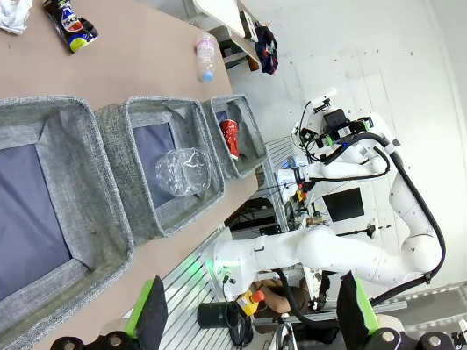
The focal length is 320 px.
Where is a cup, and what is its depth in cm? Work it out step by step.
Location: (183, 172)
Edge pixels: (180, 148), (184, 196)
Apparent span = √((184 - 180)² + (196 - 148)²) = 48 px
True span ≈ 10.3 cm
Distance = focal length · true span / apparent span = 320 · 10.3 / 48 = 68.7 cm
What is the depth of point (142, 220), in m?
0.46
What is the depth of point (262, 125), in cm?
371.1
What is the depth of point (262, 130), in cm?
373.1
